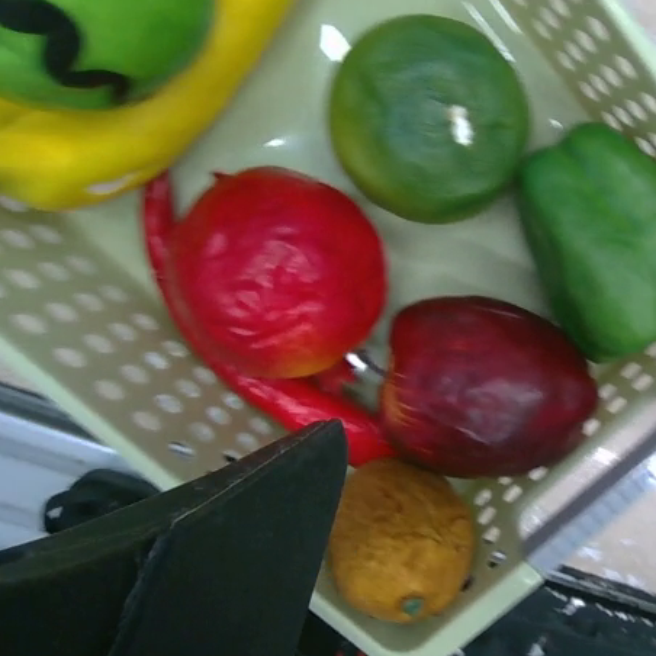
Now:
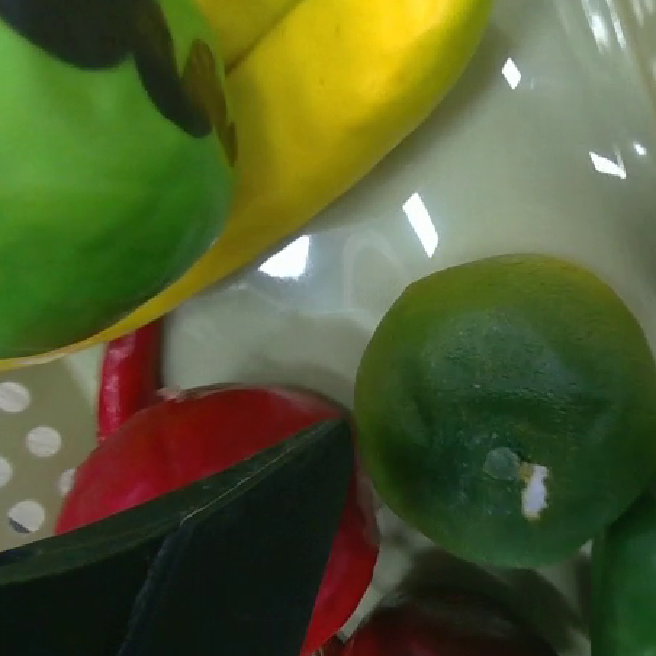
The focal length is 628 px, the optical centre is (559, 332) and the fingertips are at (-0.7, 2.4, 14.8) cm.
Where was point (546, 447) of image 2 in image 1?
[458, 92]
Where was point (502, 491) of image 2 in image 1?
[440, 133]
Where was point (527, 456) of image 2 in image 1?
[447, 101]
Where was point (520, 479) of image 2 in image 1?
[447, 120]
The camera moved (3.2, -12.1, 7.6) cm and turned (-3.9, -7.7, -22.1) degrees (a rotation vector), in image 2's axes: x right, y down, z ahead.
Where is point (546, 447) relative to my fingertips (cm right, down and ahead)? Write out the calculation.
Match in image 1: (458, 92)
Lens distortion: small
Corrected for the turn = (458, 92) rotated by (3.9, 7.7, 22.1) degrees = (648, 38)
Disparity in y = 38 - 447 = -409 px
Pixels from centre = 38 - 332 = -294 px
Depth = (focal length * move down - pixels from centre * move ahead) / disparity = (628 * (-12.1) - (-294) * 7.6) / (-409) = (-7598.8 - (-2234.4)) / (-409) = -5364.4 / (-409) = 13.1 cm
Right of the camera = (x - centre x) * depth / focal length = (546 - 559) * 13.1 / 628 = -0.3 cm
Down from the camera = (y - centre y) * depth / focal length = (447 - 332) * 13.1 / 628 = 2.4 cm
From the fingertips = (right, down, depth) - fingertips = (-0.3, 2.4, 13.1) - (-0.7, 2.4, 14.8) = (0.4, 0.0, -1.7) cm
Would the fingertips close on that exact spot? maybe
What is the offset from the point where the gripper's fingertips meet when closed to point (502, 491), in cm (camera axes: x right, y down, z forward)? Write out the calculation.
Match in image 1: (440, 133)
Lens distortion: small
Corrected for the turn = (440, 133) rotated by (3.9, 7.7, 22.1) degrees = (615, 73)
Disparity in y = 73 - 491 = -418 px
Pixels from centre = 73 - 332 = -259 px
Depth = (focal length * move down - pixels from centre * move ahead) / disparity = (628 * (-12.1) - (-259) * 7.6) / (-418) = (-7598.8 - (-1968.4)) / (-418) = -5630.4 / (-418) = 13.5 cm
Right of the camera = (x - centre x) * depth / focal length = (502 - 559) * 13.5 / 628 = -1.2 cm
Down from the camera = (y - centre y) * depth / focal length = (491 - 332) * 13.5 / 628 = 3.4 cm
From the fingertips = (right, down, depth) - fingertips = (-1.2, 3.4, 13.5) - (-0.7, 2.4, 14.8) = (-0.5, 1.0, -1.3) cm
Would the fingertips close on that exact spot? yes
